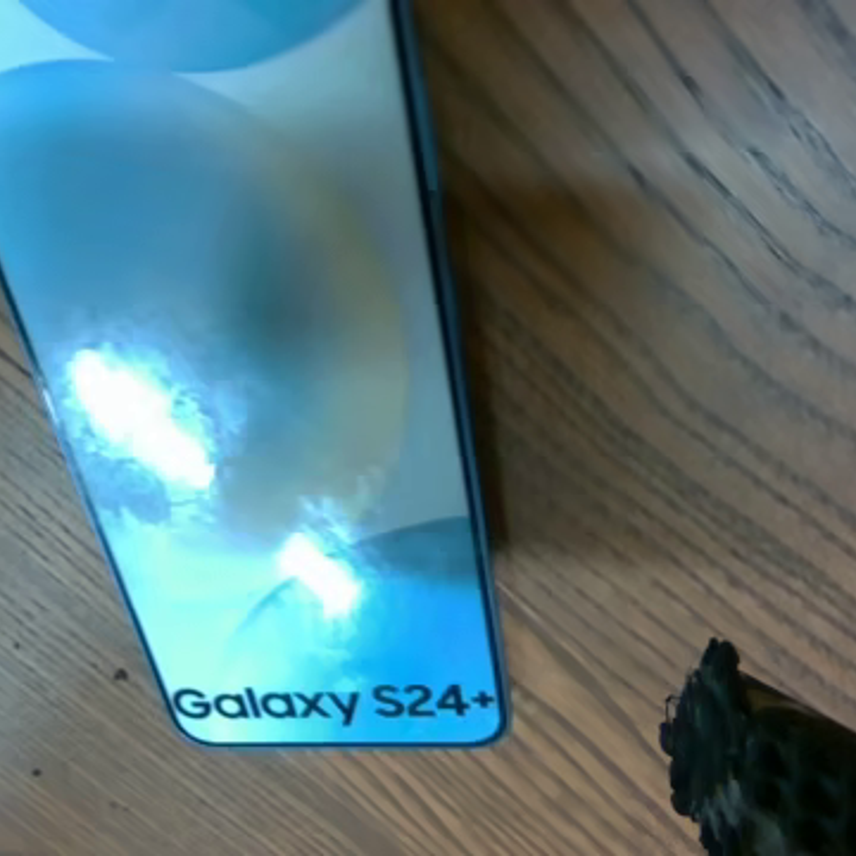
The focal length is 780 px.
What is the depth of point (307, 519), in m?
0.140
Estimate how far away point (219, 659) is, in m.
0.161
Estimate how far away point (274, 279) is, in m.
0.121
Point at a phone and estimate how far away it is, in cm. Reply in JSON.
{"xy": [189, 134], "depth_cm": 11.4}
